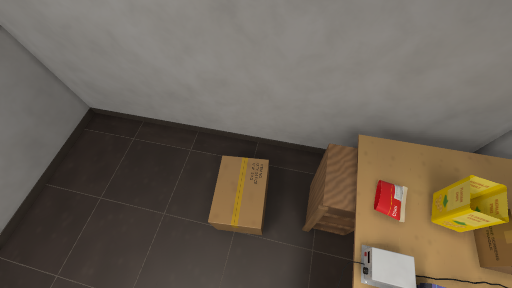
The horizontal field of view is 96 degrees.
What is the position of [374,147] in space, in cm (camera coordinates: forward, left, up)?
(126.5, -64.2, -1.9)

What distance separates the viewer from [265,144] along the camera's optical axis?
216.7 centimetres

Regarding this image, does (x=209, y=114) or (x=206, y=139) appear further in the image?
(x=206, y=139)

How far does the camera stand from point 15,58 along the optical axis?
1721 mm

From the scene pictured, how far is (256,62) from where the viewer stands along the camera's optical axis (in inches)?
53.56

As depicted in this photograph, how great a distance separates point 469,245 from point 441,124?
740mm

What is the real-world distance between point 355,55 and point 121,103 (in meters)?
2.022

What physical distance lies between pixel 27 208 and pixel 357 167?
261.4 cm

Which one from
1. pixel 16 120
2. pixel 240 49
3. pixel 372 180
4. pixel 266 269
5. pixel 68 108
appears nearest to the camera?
pixel 372 180

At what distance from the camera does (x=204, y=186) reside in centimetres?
200.1

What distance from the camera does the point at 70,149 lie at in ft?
7.411

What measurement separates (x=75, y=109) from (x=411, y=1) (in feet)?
8.895

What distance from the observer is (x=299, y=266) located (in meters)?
1.670

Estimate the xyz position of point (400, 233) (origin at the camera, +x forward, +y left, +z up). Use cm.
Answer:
(105.2, -65.1, -40.3)

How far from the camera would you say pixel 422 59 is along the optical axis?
110.5 cm

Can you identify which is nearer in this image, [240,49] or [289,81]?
[240,49]

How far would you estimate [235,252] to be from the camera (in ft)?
5.699

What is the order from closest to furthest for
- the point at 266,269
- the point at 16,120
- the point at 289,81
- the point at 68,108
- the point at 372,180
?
the point at 372,180 → the point at 289,81 → the point at 266,269 → the point at 16,120 → the point at 68,108

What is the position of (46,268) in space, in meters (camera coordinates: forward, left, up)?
(1.756, 1.576, -0.936)

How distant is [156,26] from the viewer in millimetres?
1304

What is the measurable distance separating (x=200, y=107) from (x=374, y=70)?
1.285m

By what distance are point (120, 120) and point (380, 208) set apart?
242.8cm

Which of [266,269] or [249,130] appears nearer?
[266,269]
